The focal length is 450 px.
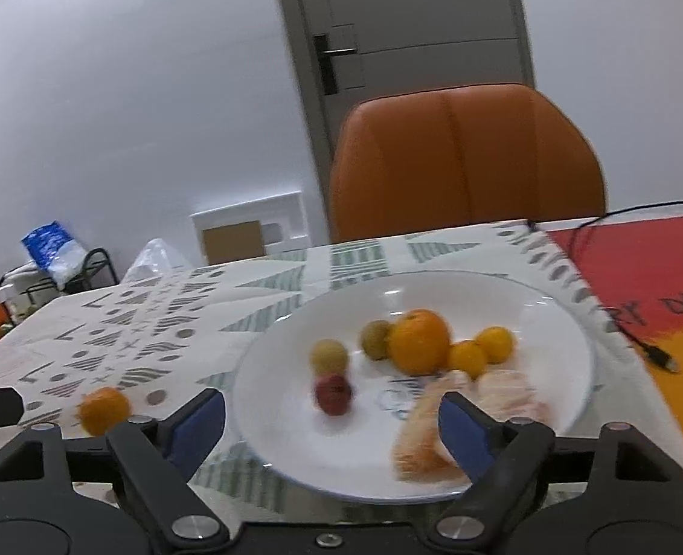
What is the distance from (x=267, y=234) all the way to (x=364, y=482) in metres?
1.603

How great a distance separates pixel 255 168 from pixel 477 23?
1.018m

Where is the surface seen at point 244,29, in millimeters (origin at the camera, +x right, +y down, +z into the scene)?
(-352, -927, 1473)

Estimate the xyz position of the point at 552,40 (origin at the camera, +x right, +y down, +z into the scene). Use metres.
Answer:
(0.714, -0.801, 1.253)

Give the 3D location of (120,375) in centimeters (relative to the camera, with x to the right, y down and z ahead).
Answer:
(-18.3, 8.1, 33.7)

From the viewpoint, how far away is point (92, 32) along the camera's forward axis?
1.454 metres

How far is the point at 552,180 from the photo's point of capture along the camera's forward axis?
70.6 cm

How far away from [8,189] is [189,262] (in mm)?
1066

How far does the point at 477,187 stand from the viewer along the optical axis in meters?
0.758

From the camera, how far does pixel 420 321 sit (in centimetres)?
27.5

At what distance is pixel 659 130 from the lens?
0.824m

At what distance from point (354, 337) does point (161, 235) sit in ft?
5.550

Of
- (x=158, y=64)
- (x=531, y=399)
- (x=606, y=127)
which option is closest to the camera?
(x=531, y=399)

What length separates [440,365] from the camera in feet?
0.887

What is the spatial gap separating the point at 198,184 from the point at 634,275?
1.646 meters

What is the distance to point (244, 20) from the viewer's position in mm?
1457

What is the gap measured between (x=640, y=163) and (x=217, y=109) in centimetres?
144.2

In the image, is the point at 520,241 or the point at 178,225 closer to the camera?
the point at 520,241

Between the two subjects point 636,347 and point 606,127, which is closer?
point 636,347

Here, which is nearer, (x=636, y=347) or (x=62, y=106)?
(x=636, y=347)

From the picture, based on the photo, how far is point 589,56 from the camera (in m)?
1.050

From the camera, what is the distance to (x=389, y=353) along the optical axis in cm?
28.4

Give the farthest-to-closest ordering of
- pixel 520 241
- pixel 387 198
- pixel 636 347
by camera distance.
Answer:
pixel 387 198
pixel 520 241
pixel 636 347
